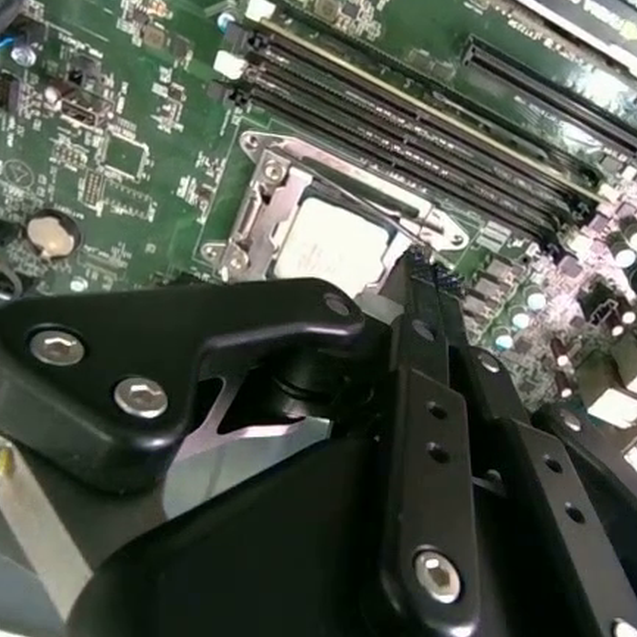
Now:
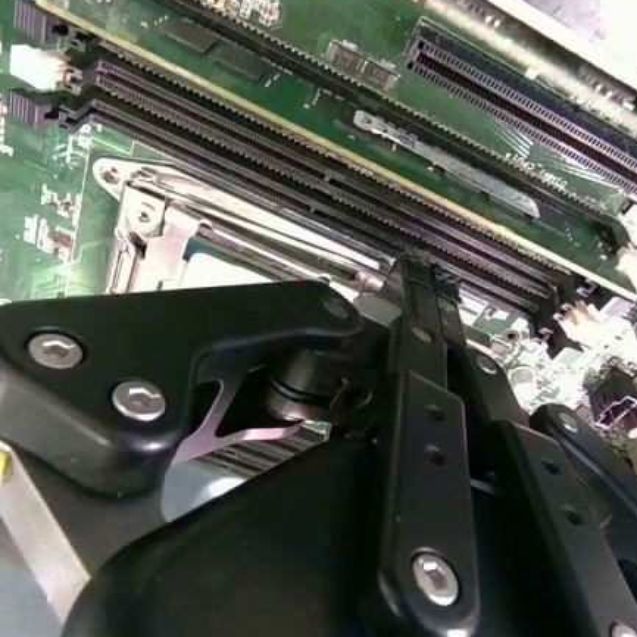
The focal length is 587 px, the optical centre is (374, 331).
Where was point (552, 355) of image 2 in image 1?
[556, 263]
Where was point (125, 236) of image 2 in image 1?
[257, 187]
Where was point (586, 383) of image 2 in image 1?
[579, 297]
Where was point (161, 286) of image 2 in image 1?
[277, 226]
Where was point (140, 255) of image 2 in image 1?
[265, 202]
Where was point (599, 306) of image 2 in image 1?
[588, 224]
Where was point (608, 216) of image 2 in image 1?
[590, 165]
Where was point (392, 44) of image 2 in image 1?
[451, 51]
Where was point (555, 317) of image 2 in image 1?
[557, 235]
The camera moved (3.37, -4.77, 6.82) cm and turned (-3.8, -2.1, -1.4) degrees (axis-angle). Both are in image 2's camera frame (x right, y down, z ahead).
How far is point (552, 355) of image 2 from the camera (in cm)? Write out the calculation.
Match in image 1: (556, 263)
Lens distortion: small
With the camera's turn undone = (556, 263) rotated by (3.8, 2.1, 1.4) degrees = (584, 227)
Disparity in y = 227 - 355 = -128 px
Pixels from centre = 227 - 331 = -104 px
Depth = (focal length × move down - pixels from centre × move ahead) / disparity = (587 × (-4.77) - (-104) × 6.82) / (-128) = (-2799.99 - (-709.28)) / (-128) = -2090.71 / (-128) = 16.3 cm
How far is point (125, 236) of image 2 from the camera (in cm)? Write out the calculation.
Match in image 1: (257, 187)
Lens distortion: small
With the camera's turn undone = (257, 187) rotated by (3.8, 2.1, 1.4) degrees = (281, 143)
Disparity in x = 281 - 125 = 156 px
Pixels from centre = 281 - 374 = -93 px
Depth = (focal length × move right - pixels from centre × move ahead) / disparity = (587 × 3.37 - (-93) × 6.82) / 156 = (1978.19 - (-634.26)) / 156 = 2612.45 / 156 = 16.7 cm
